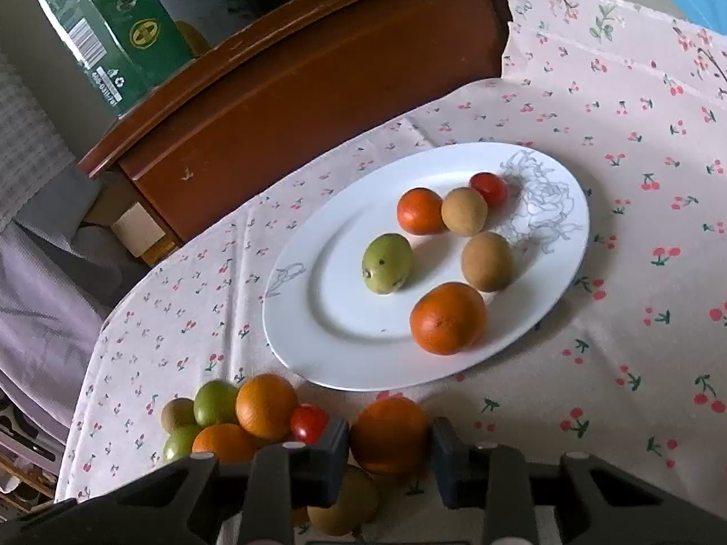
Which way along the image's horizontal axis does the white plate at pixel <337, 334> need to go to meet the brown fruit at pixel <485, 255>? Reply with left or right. right
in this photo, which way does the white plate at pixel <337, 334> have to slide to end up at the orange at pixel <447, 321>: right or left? right
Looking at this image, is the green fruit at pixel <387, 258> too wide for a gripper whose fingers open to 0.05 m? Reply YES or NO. NO
